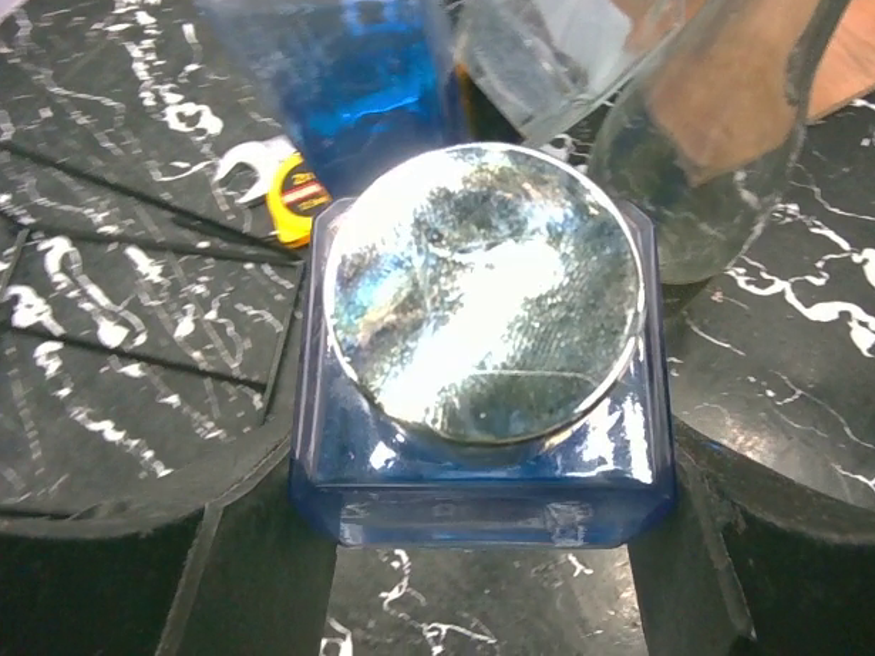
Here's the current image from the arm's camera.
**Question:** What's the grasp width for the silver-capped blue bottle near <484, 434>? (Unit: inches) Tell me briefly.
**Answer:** The silver-capped blue bottle near <484, 434> is roughly 2.3in across.

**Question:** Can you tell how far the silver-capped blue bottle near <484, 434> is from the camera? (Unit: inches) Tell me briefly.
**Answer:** From the viewpoint of this photo, the silver-capped blue bottle near <484, 434> is 3.2in away.

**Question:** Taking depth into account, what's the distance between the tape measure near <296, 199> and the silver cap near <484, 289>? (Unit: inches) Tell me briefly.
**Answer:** Straight-line distance, the tape measure near <296, 199> to the silver cap near <484, 289>: 13.1in.

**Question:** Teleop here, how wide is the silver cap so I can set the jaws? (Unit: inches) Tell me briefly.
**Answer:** The width of the silver cap is 1.8in.

